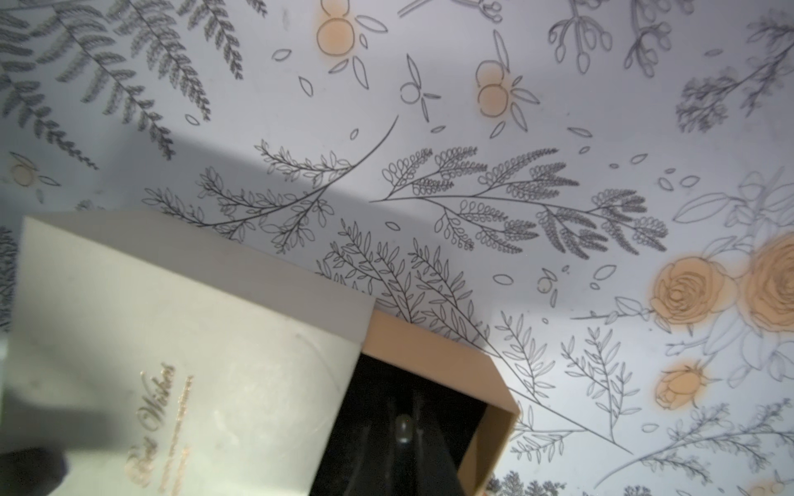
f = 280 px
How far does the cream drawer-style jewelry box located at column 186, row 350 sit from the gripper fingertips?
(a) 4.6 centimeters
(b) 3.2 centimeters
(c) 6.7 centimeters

c

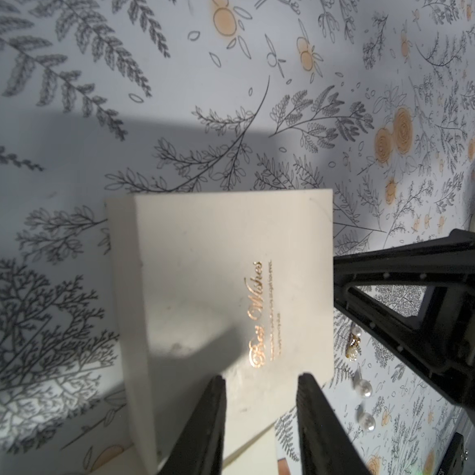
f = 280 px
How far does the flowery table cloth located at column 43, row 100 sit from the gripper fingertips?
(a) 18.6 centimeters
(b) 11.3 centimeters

b

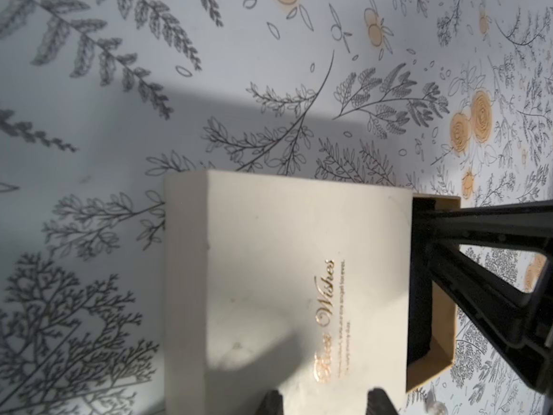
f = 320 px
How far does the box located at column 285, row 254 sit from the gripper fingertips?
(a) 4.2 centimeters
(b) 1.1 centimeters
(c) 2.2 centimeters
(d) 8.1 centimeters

a

